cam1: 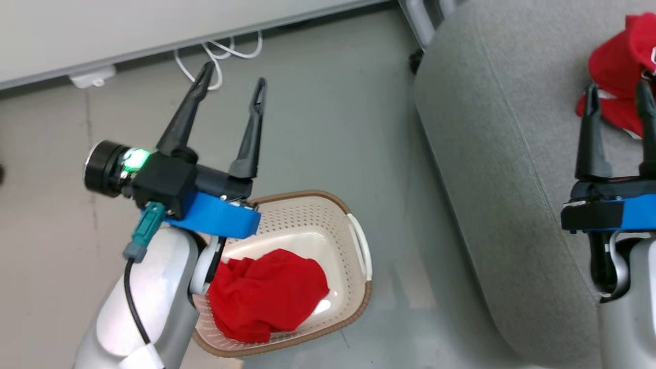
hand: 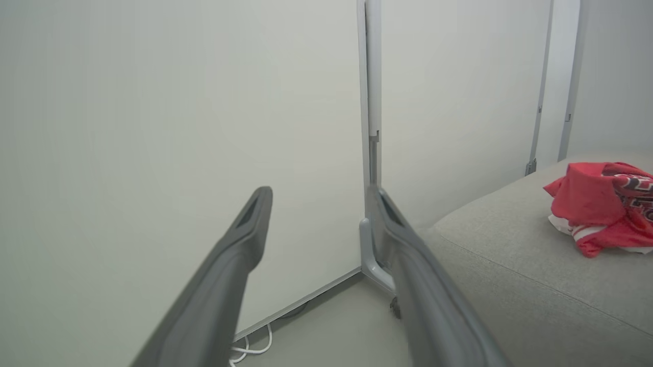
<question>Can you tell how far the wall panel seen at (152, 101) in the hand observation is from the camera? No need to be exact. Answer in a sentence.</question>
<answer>The depth is 0.42 m.</answer>
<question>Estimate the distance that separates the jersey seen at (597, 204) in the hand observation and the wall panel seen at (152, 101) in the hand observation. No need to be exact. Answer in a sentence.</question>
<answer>I get 0.70 m.</answer>
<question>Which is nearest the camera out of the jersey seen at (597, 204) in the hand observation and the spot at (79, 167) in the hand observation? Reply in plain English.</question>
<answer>Looks like the jersey seen at (597, 204) in the hand observation.</answer>
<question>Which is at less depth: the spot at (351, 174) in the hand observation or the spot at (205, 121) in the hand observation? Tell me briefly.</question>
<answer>The spot at (205, 121) in the hand observation, I think.</answer>
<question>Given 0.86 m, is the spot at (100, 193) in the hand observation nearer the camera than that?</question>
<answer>Yes</answer>
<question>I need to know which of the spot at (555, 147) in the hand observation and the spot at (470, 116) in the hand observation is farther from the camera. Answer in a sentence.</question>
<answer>The spot at (555, 147) in the hand observation, it's more distant.</answer>
